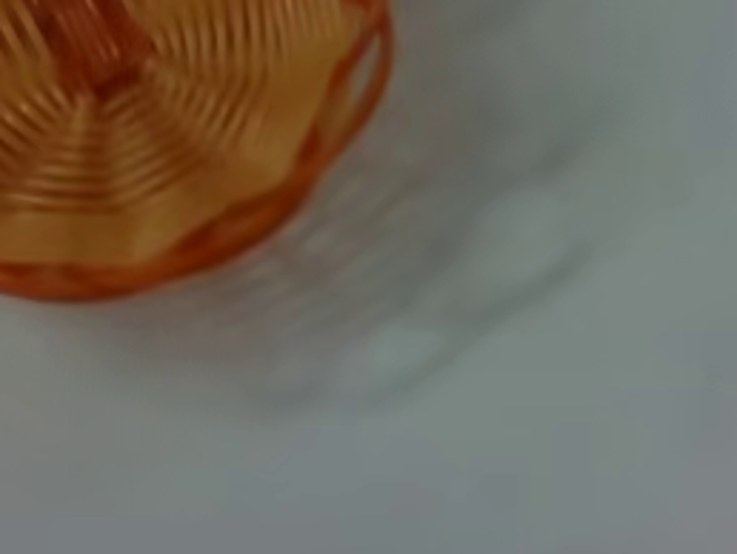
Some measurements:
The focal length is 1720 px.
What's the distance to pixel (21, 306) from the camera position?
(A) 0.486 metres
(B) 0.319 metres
(B) 0.319 metres
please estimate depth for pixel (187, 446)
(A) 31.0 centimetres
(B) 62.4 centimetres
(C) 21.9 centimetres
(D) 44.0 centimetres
(A) 31.0 centimetres
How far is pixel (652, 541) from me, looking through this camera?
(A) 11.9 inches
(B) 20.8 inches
(A) 11.9 inches
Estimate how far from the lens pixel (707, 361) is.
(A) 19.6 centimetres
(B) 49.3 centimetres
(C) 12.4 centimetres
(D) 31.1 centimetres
(D) 31.1 centimetres
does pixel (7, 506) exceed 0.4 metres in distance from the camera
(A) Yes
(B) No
(B) No
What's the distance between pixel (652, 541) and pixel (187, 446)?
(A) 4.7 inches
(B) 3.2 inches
(B) 3.2 inches
